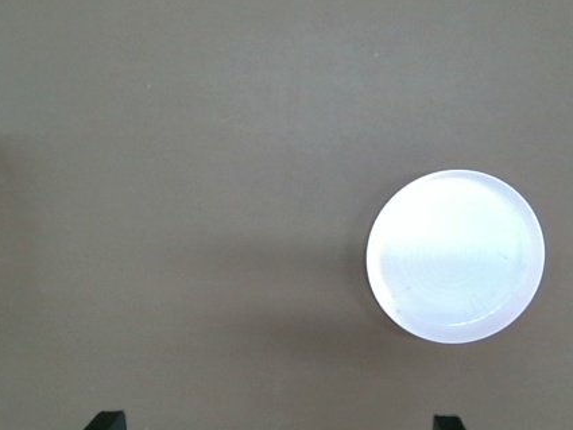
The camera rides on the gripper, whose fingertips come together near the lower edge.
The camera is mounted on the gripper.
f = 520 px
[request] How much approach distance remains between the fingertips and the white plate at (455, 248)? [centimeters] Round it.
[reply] 40 centimeters
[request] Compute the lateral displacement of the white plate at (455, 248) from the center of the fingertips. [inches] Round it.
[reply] right: 6 inches
